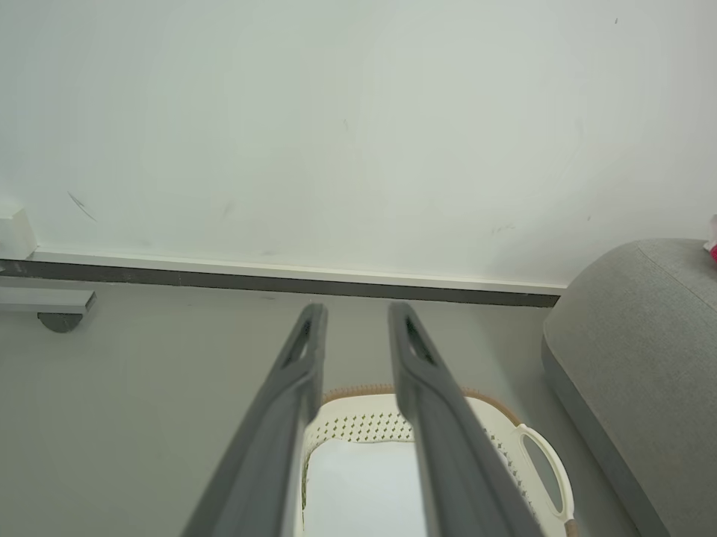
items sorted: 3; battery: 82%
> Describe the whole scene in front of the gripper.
Two grey gripper fingers point toward a plain white wall above a grey floor. A white perforated basket with a flat white item in it sits on the floor, and a rounded grey upholstered piece is on the right. At the left edge, part of a light-coloured leg with a dark caster is visible.
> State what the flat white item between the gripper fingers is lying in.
It is lying in the white perforated basket.
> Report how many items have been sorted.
3 items have been sorted.
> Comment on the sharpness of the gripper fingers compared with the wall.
The gripper fingers look blurry, while the wall and its scuff marks are sharper.
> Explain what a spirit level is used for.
A spirit level is used to check whether a surface is perfectly horizontal or vertical.
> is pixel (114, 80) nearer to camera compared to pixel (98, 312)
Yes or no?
Yes.
